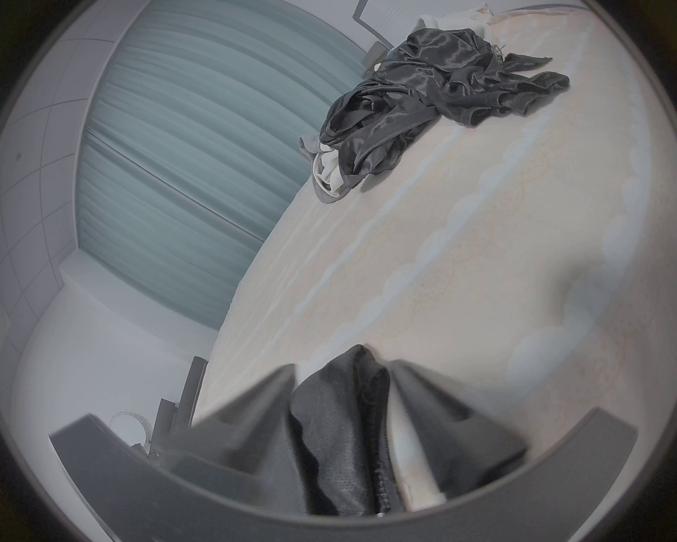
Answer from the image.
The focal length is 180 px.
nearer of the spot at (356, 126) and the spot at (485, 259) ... The spot at (485, 259)
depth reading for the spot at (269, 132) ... 109.2 cm
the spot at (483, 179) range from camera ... 8.8 cm
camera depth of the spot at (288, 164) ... 125.6 cm
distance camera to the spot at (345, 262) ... 17.8 cm
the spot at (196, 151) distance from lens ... 105.6 cm
